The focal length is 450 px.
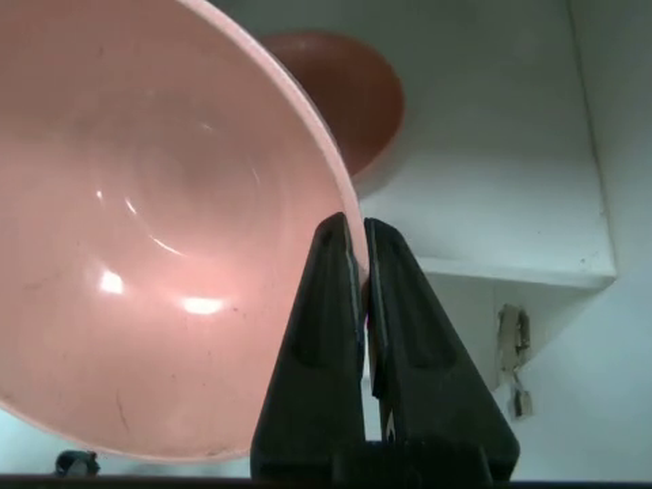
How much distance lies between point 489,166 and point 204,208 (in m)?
0.247

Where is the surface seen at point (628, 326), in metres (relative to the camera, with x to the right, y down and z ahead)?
(0.168, 0.046, 0.247)

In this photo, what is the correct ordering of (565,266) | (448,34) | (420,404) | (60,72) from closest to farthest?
(420,404), (60,72), (565,266), (448,34)

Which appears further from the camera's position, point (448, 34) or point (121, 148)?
point (448, 34)

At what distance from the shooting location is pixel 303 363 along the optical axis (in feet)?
0.267

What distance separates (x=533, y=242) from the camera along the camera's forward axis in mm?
300

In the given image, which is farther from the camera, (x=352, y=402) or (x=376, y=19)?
(x=376, y=19)

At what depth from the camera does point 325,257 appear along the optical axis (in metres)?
0.103

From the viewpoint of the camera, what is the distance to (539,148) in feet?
1.121

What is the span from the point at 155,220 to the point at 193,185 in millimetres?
22

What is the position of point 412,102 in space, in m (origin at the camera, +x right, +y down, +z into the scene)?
(0.074, -0.121, 0.380)

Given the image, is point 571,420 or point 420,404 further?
point 571,420

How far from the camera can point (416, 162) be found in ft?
1.133

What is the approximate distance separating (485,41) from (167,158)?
1.203 ft

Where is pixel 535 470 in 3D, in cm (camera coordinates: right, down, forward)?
(18.5, 19.9, 39.0)

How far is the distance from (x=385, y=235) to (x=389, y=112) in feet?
0.791

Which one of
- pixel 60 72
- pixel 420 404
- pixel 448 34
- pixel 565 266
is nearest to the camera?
pixel 420 404

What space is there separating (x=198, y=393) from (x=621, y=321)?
234mm

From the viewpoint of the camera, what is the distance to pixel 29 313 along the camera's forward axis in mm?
157

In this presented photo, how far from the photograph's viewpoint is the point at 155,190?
0.163 meters

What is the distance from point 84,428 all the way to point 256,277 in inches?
2.96

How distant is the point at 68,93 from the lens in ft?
0.462

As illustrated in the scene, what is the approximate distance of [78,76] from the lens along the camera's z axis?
0.449 ft
